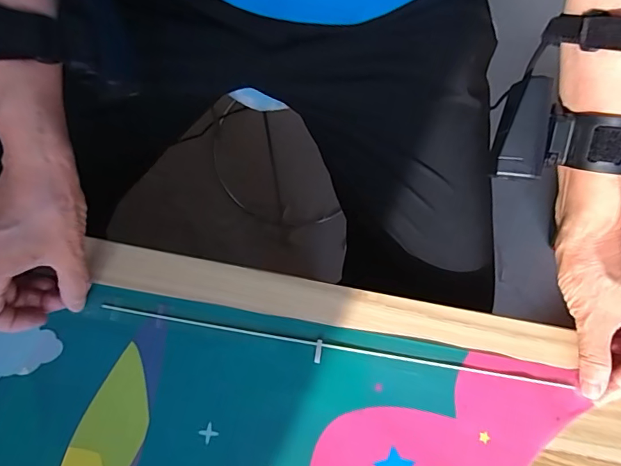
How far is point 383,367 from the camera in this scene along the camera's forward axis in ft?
1.11

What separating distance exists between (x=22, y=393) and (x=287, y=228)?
0.61 meters

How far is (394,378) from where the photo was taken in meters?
0.34

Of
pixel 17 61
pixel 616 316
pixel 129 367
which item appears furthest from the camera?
pixel 129 367

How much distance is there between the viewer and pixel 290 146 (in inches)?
35.44

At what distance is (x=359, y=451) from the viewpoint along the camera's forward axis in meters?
0.32

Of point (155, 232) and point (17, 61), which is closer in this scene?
point (17, 61)

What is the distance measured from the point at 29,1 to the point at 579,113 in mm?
354

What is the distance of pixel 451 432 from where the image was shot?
0.33 m

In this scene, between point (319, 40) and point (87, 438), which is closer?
point (87, 438)

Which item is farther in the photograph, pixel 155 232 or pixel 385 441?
pixel 155 232

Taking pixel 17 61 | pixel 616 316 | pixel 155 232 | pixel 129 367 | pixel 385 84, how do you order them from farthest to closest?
pixel 155 232, pixel 385 84, pixel 129 367, pixel 616 316, pixel 17 61

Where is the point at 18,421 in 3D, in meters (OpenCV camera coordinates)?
(-0.213, 0.137, 0.328)

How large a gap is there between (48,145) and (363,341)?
0.25 m

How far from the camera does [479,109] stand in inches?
15.69

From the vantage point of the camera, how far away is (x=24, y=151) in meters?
0.28

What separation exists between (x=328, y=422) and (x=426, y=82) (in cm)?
28.4

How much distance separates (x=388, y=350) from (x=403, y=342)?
0.49 inches

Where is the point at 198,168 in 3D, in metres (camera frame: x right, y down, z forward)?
(-0.230, -0.132, 0.924)

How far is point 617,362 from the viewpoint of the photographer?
1.043ft

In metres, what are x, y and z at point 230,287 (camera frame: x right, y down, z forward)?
(-0.064, 0.043, 0.358)

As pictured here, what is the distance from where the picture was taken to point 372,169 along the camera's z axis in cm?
40.4

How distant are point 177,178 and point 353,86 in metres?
0.58
